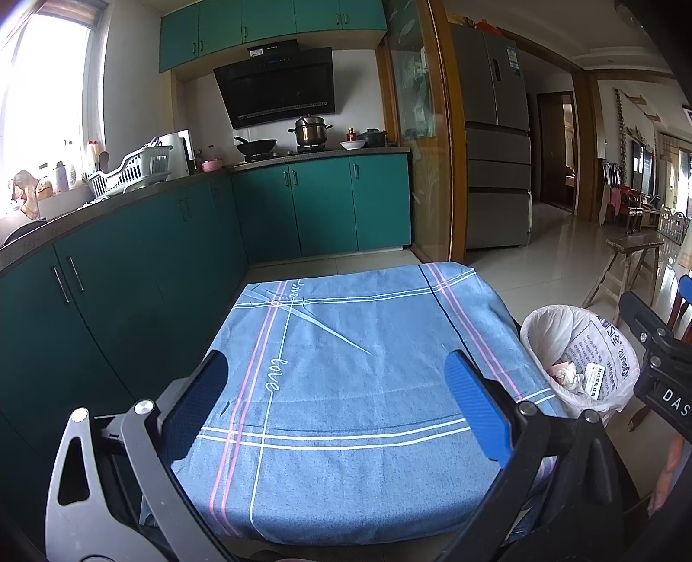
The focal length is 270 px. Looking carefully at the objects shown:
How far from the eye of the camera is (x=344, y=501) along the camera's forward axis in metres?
0.187

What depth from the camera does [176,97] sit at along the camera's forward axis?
1.512 metres

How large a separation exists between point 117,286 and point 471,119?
2119mm

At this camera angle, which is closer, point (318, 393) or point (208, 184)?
point (318, 393)

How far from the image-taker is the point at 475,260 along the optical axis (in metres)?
1.725

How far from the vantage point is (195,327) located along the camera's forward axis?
1053 mm

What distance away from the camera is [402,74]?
4.791 ft

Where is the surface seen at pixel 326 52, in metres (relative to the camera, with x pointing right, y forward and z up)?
(-0.063, 1.410, 1.638)

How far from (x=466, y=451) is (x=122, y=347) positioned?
2.753 ft

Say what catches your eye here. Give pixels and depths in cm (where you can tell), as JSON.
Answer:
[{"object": "blue striped cloth", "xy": [346, 389], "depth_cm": 32.4}, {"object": "white bag", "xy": [575, 346]}]

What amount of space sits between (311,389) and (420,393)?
0.462ft

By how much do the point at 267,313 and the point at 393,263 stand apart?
143.4 centimetres

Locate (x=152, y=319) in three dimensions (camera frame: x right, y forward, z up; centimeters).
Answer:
(-63.0, 75.6, -14.1)

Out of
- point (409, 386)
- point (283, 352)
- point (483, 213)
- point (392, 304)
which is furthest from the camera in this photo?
point (483, 213)

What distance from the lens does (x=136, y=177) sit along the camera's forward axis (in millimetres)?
821

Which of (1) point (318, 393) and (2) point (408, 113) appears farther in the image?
(2) point (408, 113)

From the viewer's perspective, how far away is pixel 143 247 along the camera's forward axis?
73.9 cm

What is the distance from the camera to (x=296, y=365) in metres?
0.374
